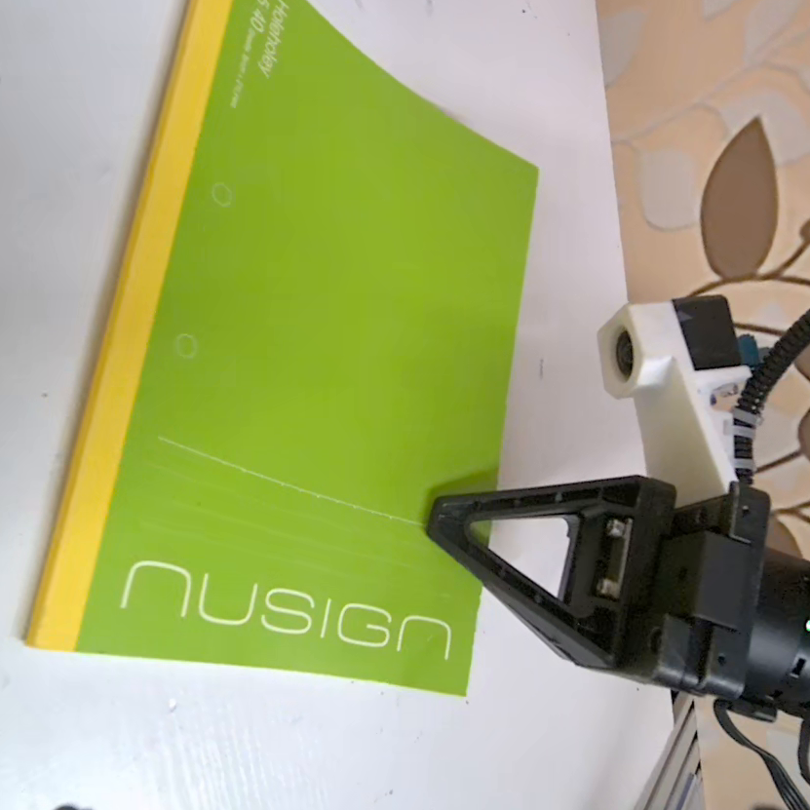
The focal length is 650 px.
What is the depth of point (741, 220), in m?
0.52
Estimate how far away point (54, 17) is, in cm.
16.6
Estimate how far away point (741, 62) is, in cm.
49.7
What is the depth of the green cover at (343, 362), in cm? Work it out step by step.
True size ≈ 22.9 cm
Opposite edges: (271, 666), (408, 90)
Apparent size = √((408 - 271)² + (666 - 90)²) = 592 px
Depth = focal length × true size / apparent size = 650 × 22.9 / 592 = 25.1 cm
